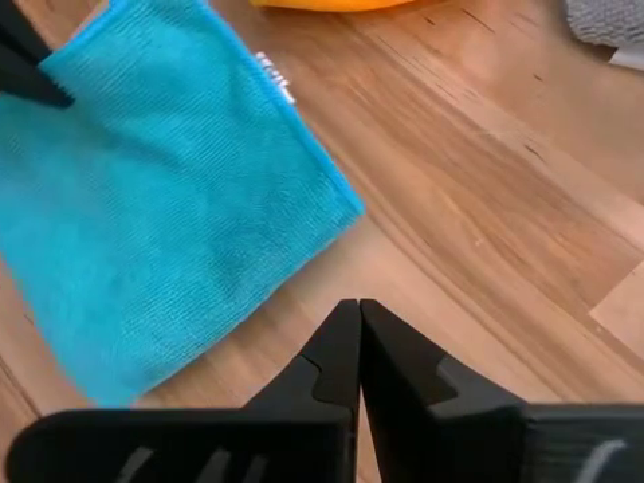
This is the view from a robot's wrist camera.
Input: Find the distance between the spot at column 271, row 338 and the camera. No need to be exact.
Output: Around 199 millimetres.
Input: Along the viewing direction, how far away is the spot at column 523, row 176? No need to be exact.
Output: Roughly 185 millimetres from the viewpoint.
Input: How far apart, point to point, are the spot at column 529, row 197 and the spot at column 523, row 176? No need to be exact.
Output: That's roughly 10 millimetres.
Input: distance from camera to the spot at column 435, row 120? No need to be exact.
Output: Its depth is about 199 millimetres.
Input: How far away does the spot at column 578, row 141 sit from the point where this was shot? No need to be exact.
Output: Estimated at 182 millimetres.
